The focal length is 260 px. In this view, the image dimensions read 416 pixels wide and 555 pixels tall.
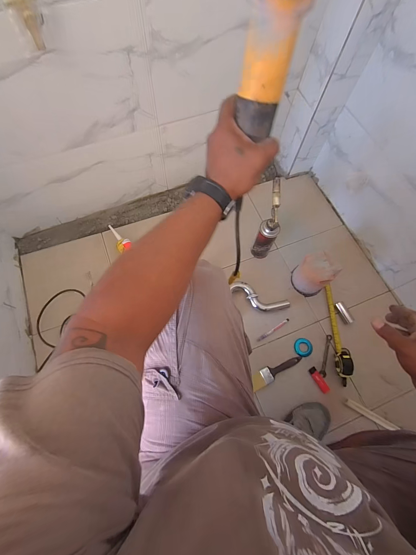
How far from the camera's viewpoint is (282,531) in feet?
0.707

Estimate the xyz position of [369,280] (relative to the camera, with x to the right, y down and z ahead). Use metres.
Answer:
(0.612, 0.012, 0.999)

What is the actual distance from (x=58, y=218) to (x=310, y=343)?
998 millimetres

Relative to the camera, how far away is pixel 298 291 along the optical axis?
951 mm

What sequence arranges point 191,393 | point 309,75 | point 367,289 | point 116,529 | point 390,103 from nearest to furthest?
1. point 116,529
2. point 191,393
3. point 390,103
4. point 309,75
5. point 367,289

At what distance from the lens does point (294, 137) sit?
101.3cm

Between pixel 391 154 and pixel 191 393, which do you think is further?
pixel 391 154

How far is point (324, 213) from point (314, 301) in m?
0.381

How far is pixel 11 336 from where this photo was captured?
29.45 inches

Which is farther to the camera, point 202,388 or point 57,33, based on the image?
point 57,33

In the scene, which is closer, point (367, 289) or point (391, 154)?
point (391, 154)

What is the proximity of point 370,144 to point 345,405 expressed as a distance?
2.727ft

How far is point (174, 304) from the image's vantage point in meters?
0.320

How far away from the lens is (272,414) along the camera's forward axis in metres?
0.804

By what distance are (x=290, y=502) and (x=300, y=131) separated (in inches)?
42.08

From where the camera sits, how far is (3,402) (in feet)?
0.628

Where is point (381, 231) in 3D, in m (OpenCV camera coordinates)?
(0.610, -0.161, 0.925)

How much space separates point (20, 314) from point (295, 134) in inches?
44.82

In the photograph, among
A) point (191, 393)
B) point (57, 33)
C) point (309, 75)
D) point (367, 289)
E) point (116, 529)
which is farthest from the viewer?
point (367, 289)

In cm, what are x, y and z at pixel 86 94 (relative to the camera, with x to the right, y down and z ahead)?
(-31.0, -46.6, 67.2)

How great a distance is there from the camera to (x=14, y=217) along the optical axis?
87.6 cm

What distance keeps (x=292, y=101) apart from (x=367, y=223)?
0.511m

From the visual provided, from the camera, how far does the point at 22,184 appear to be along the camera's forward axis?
806mm
